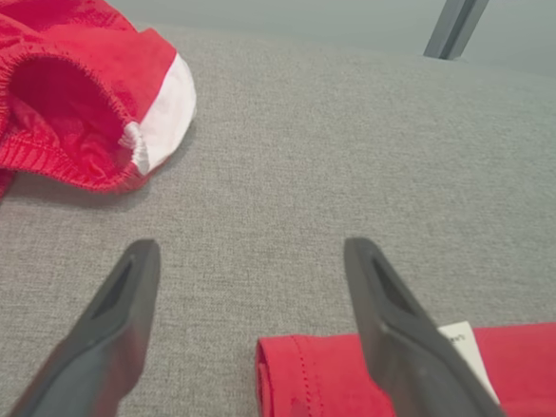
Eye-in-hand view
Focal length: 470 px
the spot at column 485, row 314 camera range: 210mm
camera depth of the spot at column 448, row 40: 726mm
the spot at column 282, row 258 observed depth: 212mm
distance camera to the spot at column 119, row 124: 211mm
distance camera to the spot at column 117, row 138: 216mm
